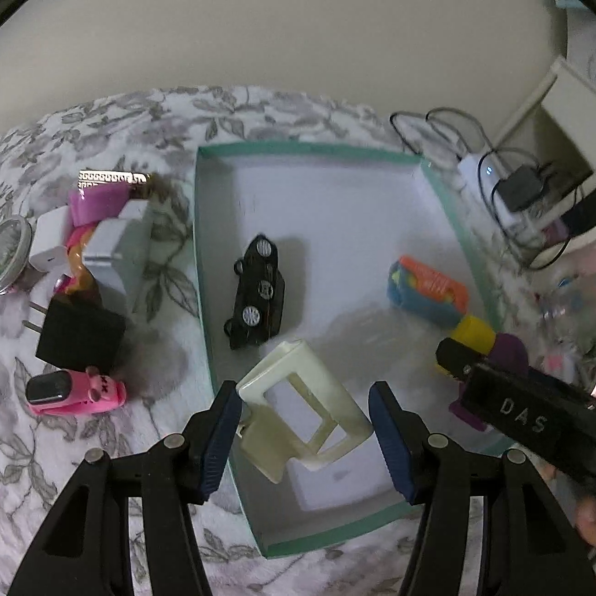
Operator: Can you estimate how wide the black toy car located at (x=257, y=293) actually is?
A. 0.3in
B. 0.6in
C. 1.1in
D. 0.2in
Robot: C
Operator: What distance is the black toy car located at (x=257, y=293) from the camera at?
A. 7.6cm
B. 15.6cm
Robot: B
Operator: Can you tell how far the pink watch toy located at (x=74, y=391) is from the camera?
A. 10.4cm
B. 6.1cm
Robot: A
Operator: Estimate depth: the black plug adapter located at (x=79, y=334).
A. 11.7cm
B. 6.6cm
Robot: A
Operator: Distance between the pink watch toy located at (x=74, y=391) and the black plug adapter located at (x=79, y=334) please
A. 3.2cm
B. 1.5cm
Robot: A
